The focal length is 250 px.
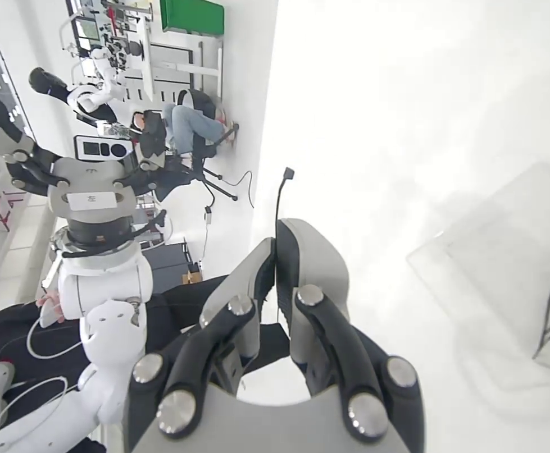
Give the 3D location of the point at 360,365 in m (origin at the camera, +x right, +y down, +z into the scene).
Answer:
(0.023, 0.037, 0.064)

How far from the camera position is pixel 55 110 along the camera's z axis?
16.721ft

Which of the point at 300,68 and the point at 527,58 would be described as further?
the point at 300,68

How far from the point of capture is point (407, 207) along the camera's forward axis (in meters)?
0.217

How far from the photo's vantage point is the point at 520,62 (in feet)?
0.484

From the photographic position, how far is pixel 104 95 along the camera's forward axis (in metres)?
2.247

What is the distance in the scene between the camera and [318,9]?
0.281 meters

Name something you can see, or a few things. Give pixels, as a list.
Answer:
- thin black plastic zip tie (279, 200)

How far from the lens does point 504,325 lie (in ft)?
0.543

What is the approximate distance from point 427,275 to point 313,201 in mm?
163

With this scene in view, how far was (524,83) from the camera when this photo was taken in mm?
147

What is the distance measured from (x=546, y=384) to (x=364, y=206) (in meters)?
0.176

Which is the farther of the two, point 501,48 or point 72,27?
point 72,27

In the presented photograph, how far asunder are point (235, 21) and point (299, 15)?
2.142 metres

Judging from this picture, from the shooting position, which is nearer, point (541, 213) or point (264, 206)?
point (541, 213)

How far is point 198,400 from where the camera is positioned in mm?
59

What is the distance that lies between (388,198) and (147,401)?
0.754 ft

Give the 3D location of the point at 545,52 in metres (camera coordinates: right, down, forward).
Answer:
(0.146, -0.094, 0.138)
